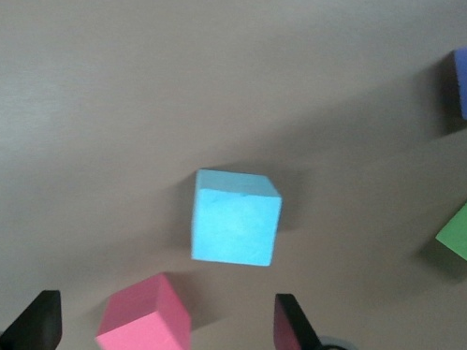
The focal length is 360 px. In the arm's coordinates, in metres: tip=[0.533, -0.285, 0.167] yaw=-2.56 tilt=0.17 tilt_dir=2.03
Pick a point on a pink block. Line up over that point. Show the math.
Pink block: at (143, 336)
Where the gripper would land: (183, 195)
Error right in the image ≈ -0.033 m
Error up in the image ≈ -0.107 m
Image right, in the arm's axes = (cos(yaw), sin(yaw)) = (cos(-2.56), sin(-2.56)) = (-0.836, -0.549)
Image up, in the arm's axes = (-sin(yaw), cos(yaw)) = (0.549, -0.836)
Move = error right · image right + error up · image up = -0.033 · (-0.836, -0.549) + (-0.107) · (0.549, -0.836) = (-0.031, 0.108) m
Target = tip + move = (0.533, -0.285) + (-0.031, 0.108) = (0.502, -0.177) m
Length of the move = √((-0.031)² + 0.108²) = 0.112 m
Lined up before moving (within 0.02 m)? 0.112 ≥ 0.02, so no
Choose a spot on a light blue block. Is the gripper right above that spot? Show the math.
Light blue block: at (237, 205)
Where the gripper would land: (183, 195)
Error right in the image ≈ 0.042 m
Error up in the image ≈ 0.012 m (measured in the arm's xy plane; from this camera angle, the point appears below the landing spot)
Image right, in the arm's axes = (cos(yaw), sin(yaw)) = (cos(-2.56), sin(-2.56)) = (-0.836, -0.549)
Image up, in the arm's axes = (-sin(yaw), cos(yaw)) = (0.549, -0.836)
Move = error right · image right + error up · image up = 0.042 · (-0.836, -0.549) + 0.012 · (0.549, -0.836) = (-0.029, -0.033) m
Target = tip + move = (0.533, -0.285) + (-0.029, -0.033) = (0.504, -0.318) m
Length of the move = √((-0.029)² + (-0.033)²) = 0.044 m
Lined up (within 0.02 m)? 0.044 ≥ 0.02, so no
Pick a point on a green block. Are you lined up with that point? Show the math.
Green block: at (463, 235)
Where the gripper would land: (183, 195)
Error right in the image ≈ 0.245 m
Error up in the image ≈ -0.032 m
Image right, in the arm's axes = (cos(yaw), sin(yaw)) = (cos(-2.56), sin(-2.56)) = (-0.836, -0.549)
Image up, in the arm's axes = (-sin(yaw), cos(yaw)) = (0.549, -0.836)
Move = error right · image right + error up · image up = 0.245 · (-0.836, -0.549) + (-0.032) · (0.549, -0.836) = (-0.222, -0.108) m
Target = tip + move = (0.533, -0.285) + (-0.222, -0.108) = (0.311, -0.393) m
Length of the move = √((-0.222)² + (-0.108)²) = 0.247 m
Lined up (within 0.02 m)? 0.247 ≥ 0.02, so no
